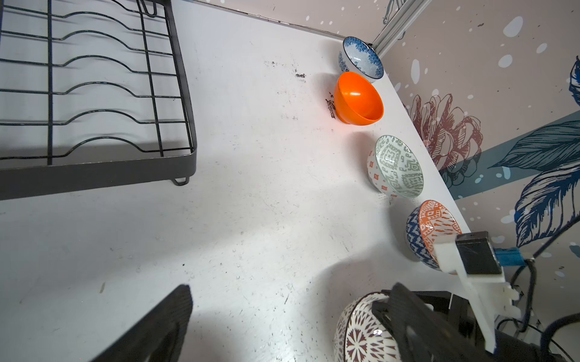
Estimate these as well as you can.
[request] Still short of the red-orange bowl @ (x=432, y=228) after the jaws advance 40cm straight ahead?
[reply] No.
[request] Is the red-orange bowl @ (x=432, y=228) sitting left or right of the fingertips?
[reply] The red-orange bowl @ (x=432, y=228)? right.
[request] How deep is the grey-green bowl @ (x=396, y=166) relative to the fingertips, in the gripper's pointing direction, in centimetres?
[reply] Around 32.3cm forward.
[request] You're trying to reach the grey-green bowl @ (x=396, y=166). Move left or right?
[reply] Right, as far as I can tell.
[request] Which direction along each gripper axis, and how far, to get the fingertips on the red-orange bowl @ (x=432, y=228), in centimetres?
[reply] The gripper should go 27.3cm right, 16.8cm down and 24.0cm forward.
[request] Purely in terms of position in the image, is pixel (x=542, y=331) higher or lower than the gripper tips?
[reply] Pixel (x=542, y=331) is lower in the image.
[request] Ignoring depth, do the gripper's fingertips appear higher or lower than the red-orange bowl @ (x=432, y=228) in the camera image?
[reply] In the camera image, the gripper's fingertips appear lower than the red-orange bowl @ (x=432, y=228).
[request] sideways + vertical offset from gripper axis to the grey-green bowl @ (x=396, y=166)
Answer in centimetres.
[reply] To center the grey-green bowl @ (x=396, y=166) on the tool axis, the gripper moves 22.3cm right and 8.5cm down.
